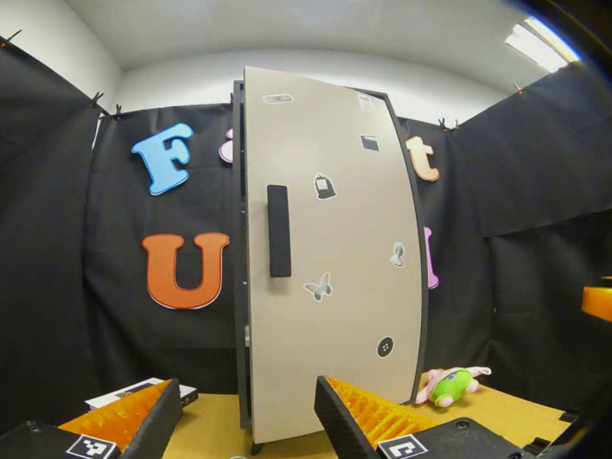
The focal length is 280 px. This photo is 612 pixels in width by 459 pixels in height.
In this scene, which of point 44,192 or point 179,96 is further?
point 179,96

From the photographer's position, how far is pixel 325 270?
438 millimetres

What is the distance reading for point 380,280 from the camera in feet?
1.571

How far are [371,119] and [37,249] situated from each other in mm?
1030

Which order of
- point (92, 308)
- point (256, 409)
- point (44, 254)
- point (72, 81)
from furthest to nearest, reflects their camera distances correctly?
point (72, 81)
point (92, 308)
point (44, 254)
point (256, 409)

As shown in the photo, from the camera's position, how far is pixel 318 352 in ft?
1.326

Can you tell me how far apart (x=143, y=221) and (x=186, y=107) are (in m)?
0.642

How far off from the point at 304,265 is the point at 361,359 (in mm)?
219

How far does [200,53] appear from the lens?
1.535 metres

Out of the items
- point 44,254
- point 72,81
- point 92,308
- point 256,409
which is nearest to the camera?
point 256,409

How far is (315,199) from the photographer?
1.505ft

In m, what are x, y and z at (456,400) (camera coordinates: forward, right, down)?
(0.564, 0.472, 0.523)

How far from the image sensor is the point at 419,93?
5.394 feet

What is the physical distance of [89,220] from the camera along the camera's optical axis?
0.799 meters

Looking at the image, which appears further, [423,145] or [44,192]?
[423,145]

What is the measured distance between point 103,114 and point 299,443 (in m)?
1.581

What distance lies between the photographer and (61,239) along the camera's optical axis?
25.84 inches

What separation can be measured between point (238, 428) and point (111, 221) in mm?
885

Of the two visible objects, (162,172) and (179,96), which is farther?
(179,96)

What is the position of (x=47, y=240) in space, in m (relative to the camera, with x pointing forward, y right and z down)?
(0.600, -0.816, 0.010)

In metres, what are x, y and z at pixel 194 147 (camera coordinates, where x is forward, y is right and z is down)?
(1.008, -0.429, -0.388)

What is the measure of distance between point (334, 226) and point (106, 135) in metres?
1.095

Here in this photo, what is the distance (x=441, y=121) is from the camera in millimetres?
1401
